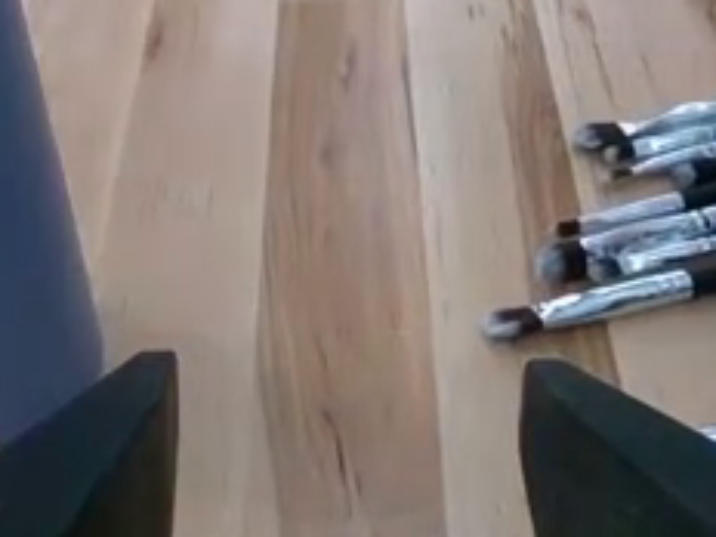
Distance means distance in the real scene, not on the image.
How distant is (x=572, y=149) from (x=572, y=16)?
2.67 inches

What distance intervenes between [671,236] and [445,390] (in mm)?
79

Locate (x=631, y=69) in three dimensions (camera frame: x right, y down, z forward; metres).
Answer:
(0.087, -0.064, 0.328)

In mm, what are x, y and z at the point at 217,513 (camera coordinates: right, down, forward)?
(-31, 54, 220)

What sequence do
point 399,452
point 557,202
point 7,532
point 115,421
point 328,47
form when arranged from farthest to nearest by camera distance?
point 328,47 → point 557,202 → point 399,452 → point 115,421 → point 7,532

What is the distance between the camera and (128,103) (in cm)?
31.1

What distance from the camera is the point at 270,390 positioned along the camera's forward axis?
242mm

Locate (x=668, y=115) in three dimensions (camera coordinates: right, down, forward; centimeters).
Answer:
(9.1, -4.5, 30.3)

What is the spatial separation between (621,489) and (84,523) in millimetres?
44

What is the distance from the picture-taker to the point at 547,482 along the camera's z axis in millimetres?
101

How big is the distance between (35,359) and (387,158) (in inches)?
4.97

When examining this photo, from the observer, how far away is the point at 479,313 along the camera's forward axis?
0.854ft

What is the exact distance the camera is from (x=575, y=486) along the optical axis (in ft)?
0.31

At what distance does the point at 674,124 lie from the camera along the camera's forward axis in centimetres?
30.2

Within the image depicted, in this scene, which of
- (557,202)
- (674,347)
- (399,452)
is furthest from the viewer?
(557,202)

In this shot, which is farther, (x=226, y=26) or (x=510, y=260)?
(x=226, y=26)

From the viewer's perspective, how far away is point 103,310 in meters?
0.26

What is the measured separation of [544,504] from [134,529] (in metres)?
0.04

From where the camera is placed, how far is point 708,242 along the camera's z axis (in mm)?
274

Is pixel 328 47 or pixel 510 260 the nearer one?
pixel 510 260

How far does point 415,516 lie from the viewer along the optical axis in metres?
0.22

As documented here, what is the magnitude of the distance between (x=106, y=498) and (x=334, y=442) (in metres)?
0.16

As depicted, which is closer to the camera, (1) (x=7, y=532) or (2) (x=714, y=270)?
(1) (x=7, y=532)
